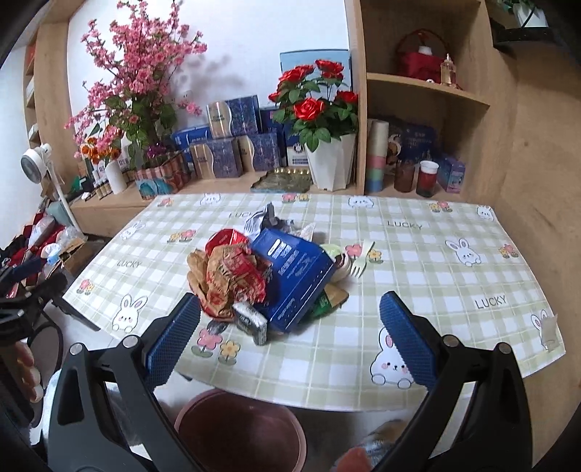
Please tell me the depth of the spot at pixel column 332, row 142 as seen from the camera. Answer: About 59.9 cm
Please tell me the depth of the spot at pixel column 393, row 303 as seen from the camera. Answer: About 9.8 cm
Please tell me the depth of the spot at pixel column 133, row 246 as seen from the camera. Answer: About 51.6 cm
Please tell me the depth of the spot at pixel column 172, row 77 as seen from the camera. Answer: About 84.2 cm
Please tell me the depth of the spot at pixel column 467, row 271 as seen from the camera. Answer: About 35.2 cm
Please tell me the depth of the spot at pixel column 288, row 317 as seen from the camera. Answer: About 27.8 cm
